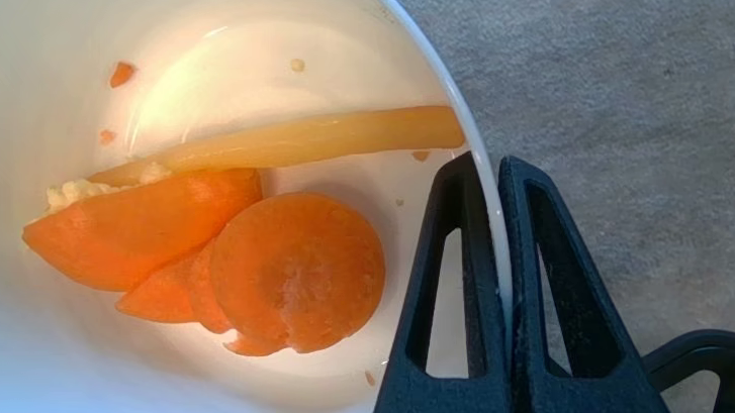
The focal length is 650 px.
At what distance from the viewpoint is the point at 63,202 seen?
147 mm

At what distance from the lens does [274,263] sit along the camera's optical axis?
136 mm

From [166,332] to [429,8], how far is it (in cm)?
64.0

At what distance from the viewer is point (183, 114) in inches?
6.09

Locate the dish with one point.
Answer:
(43, 356)

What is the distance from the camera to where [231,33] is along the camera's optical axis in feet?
0.482

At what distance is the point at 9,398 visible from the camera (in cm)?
13.7

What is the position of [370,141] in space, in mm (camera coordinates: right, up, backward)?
(1, 14, -137)

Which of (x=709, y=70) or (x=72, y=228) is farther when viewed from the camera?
(x=709, y=70)

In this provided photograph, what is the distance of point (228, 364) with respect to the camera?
162 millimetres

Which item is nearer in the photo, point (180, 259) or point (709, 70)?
point (180, 259)

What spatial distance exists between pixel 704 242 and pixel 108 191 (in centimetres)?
71.5

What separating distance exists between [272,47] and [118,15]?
3.1 cm

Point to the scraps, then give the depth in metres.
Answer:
[277, 267], 0.136 metres

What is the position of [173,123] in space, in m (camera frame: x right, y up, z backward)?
(-0.044, 0.019, -0.156)

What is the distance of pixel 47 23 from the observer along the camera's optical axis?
13.4 cm

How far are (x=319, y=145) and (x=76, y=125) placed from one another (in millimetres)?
55

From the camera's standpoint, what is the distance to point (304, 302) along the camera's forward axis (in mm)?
137
